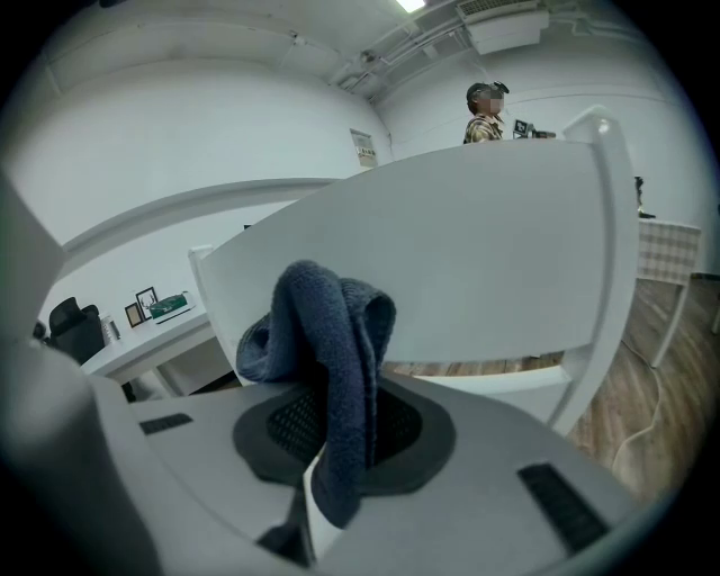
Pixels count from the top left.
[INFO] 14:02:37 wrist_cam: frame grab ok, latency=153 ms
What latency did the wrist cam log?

153 ms

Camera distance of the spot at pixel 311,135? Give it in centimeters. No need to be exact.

133 cm

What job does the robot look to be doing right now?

Probably picking up or moving a towel.

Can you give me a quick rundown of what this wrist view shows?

A dark blue cloth hangs bunched up in front of a grey surface with black mesh patches, with a large white panel behind it. Further back is a white-walled room with a wood-look floor, a white desk holding picture frames on the left, and a person in a dark cap near the top right.

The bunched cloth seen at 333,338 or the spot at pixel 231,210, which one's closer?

the bunched cloth seen at 333,338

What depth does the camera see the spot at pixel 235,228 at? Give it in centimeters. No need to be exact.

113 cm

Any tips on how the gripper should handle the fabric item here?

Pinch a fold firmly and lift slowly.

